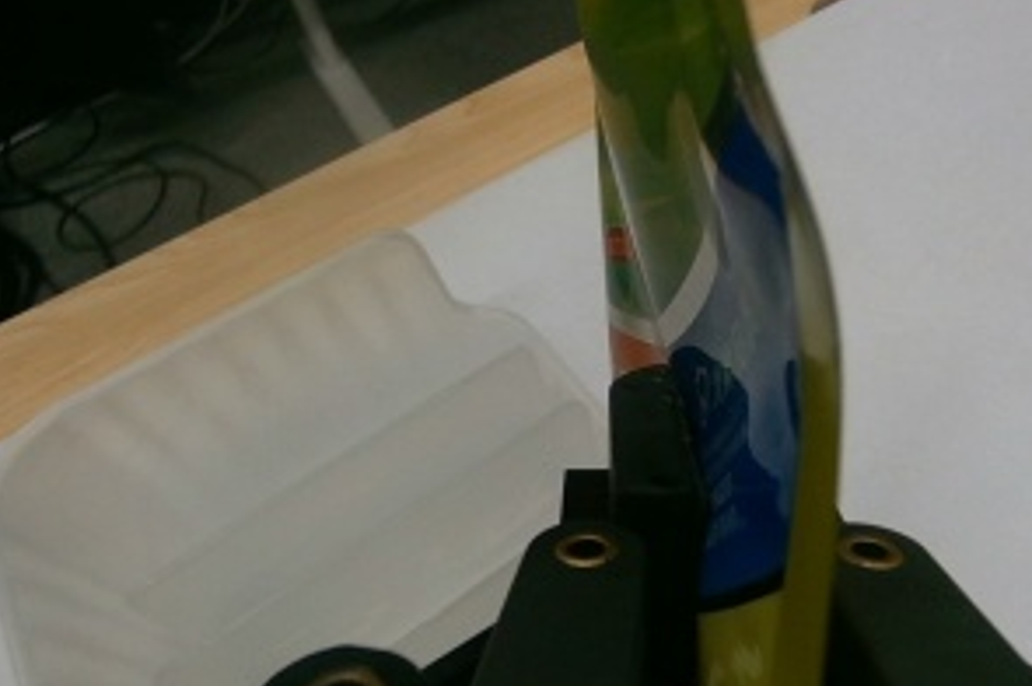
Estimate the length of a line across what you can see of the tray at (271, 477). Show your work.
Real size ≈ 18.6 cm
Opposite edges: (15, 667), (554, 355)
Apparent size = √((554 - 15)² + (667 - 355)²) = 623 px
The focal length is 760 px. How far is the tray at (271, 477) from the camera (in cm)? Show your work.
Depth = focal length × real size / apparent size = 760 × 18.6 / 623 = 22.7 cm
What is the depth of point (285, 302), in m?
0.208
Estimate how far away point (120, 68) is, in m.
1.582
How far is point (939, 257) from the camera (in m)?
0.306
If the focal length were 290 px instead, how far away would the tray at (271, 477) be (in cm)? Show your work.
Depth = focal length × real size / apparent size = 290 × 18.6 / 623 = 8.7 cm
